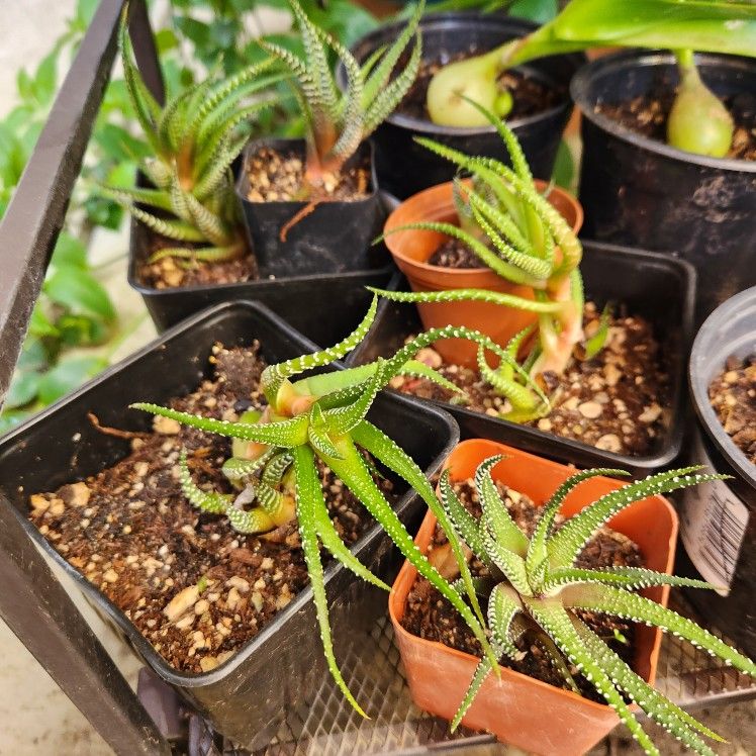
<question>What length does the plastic tag have, in cm? No need to be exact.</question>
<answer>5</answer>
<question>Sanity check: how long is the black plastic nursery pot located at (602, 285) really, in cm? No need to be exact.</question>
<answer>12</answer>
<question>how wide the orange terracotta plastic pot located at (515, 690) is, in cm? No need to be exact.</question>
<answer>8</answer>
<question>would the small orange plastic pot located at (468, 278) be more than 10 centimeters across
True or false?</question>
<answer>False.</answer>
